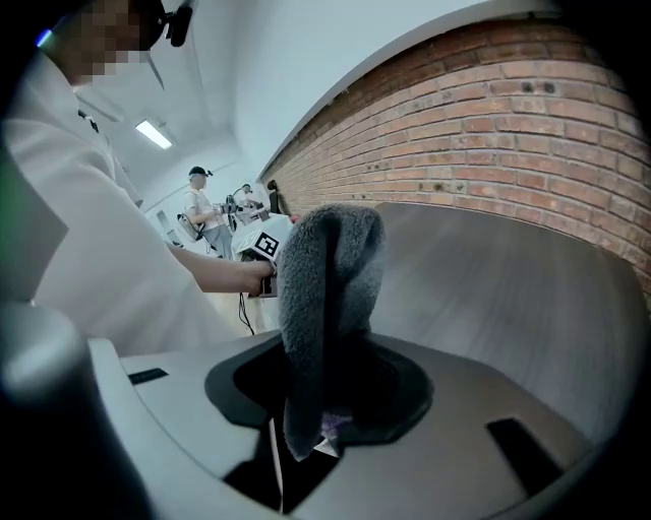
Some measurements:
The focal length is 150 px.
the depth at the spot at (451, 314)? Reply in plain English. The photo places the spot at (451, 314) at a depth of 23.0 cm.
the depth at the spot at (300, 129)? Reply in plain English. The photo places the spot at (300, 129) at a depth of 115.5 cm.
the depth at the spot at (321, 180)? Reply in plain English. The photo places the spot at (321, 180) at a depth of 134.9 cm.
the depth at the spot at (318, 327)? Reply in plain English. The photo places the spot at (318, 327) at a depth of 7.1 cm.
the depth at the spot at (275, 217)? Reply in plain English. The photo places the spot at (275, 217) at a depth of 165.1 cm.
the depth at the spot at (371, 177)? Reply in plain English. The photo places the spot at (371, 177) at a depth of 86.5 cm.
At what distance from the camera does the spot at (442, 345) appear? Reply in plain English. The photo places the spot at (442, 345) at a depth of 19.5 cm.
Distance of the spot at (371, 177) relative to the spot at (442, 345)? Reply in plain English. Taking depth into account, the spot at (442, 345) and the spot at (371, 177) are 91.8 cm apart.
